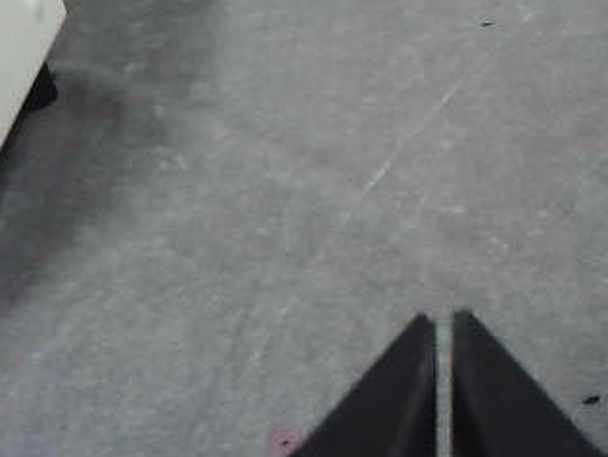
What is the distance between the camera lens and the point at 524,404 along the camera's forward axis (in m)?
0.093

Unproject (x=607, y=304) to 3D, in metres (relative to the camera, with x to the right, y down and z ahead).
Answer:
(0.098, 0.025, 0.274)

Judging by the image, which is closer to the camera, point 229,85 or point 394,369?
point 394,369

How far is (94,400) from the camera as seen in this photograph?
0.953 feet

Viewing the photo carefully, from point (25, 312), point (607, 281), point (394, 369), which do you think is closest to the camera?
point (394, 369)

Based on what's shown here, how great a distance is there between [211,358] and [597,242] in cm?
13.6

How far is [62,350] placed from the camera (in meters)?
0.310

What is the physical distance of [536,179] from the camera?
329mm

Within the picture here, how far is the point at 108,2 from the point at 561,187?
0.326m

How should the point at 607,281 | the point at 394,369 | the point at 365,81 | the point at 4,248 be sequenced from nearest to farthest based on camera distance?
the point at 394,369
the point at 607,281
the point at 4,248
the point at 365,81

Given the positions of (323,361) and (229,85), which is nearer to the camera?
(323,361)

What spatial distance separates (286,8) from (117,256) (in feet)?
0.673

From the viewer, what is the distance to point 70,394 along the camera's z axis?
29.4 cm

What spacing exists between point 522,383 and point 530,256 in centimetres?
20.7

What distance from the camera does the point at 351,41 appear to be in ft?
1.461

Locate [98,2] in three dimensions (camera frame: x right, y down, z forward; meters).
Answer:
(-0.123, -0.137, 0.538)

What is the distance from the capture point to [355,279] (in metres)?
0.307

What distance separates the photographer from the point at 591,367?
0.257 m

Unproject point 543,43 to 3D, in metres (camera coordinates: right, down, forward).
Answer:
(0.117, -0.090, 0.408)

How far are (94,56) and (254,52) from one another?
89mm

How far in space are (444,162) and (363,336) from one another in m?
0.096

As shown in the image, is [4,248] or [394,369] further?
[4,248]

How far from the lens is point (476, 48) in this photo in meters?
0.415
